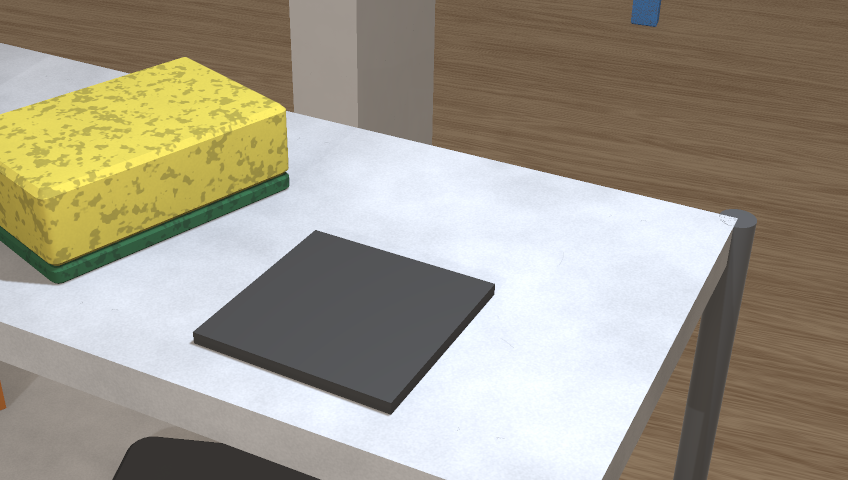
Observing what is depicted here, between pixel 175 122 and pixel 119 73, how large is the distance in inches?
5.14

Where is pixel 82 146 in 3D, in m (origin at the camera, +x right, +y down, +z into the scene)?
(-0.111, -0.030, 0.375)

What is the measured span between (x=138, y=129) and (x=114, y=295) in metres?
0.059

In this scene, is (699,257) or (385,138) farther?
(385,138)

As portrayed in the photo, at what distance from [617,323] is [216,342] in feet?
0.395

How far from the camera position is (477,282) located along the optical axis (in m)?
0.364

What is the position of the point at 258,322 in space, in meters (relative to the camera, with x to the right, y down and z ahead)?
(-0.049, 0.024, 0.344)

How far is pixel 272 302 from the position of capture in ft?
1.158

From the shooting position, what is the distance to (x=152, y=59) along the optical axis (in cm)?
321.0

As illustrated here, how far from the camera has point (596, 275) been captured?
0.376 metres

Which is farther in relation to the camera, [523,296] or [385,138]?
[385,138]

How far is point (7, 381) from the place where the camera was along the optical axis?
546 millimetres

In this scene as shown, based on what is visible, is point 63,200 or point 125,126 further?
point 125,126

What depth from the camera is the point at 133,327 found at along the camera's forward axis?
1.141 feet

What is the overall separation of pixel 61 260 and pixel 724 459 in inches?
64.99

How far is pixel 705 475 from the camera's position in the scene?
0.466 m

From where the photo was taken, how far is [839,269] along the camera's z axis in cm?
235.1

